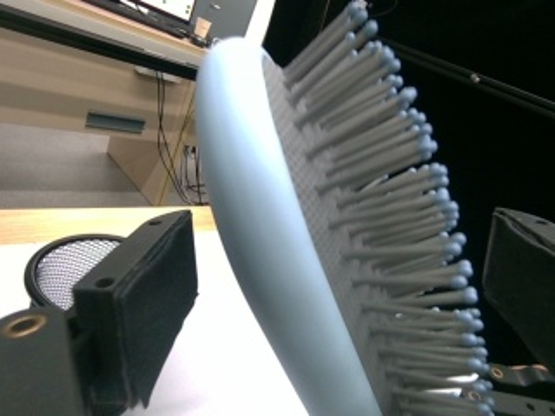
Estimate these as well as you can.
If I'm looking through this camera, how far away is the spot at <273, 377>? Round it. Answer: ~0.35 m
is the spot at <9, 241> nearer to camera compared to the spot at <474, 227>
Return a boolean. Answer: true
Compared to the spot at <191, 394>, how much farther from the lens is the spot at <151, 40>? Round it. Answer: ~1.04 m
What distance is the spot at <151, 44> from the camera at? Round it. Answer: ~1.35 m
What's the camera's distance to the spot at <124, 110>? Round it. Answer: ~1.45 m
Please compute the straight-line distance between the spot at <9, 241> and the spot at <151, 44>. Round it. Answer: ~1.14 m
